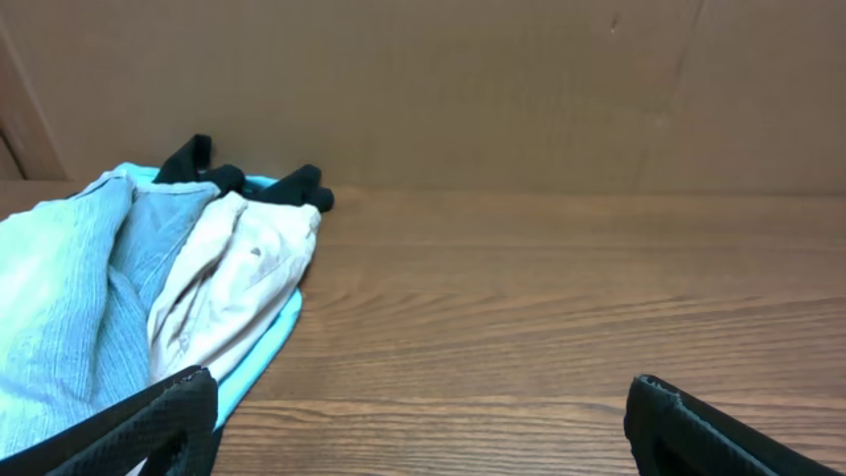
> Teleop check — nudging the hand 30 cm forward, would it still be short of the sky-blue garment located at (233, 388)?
nope
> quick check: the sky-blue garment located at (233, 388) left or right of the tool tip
left
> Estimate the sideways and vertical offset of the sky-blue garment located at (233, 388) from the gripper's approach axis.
left: 13.0 cm, then down: 14.6 cm
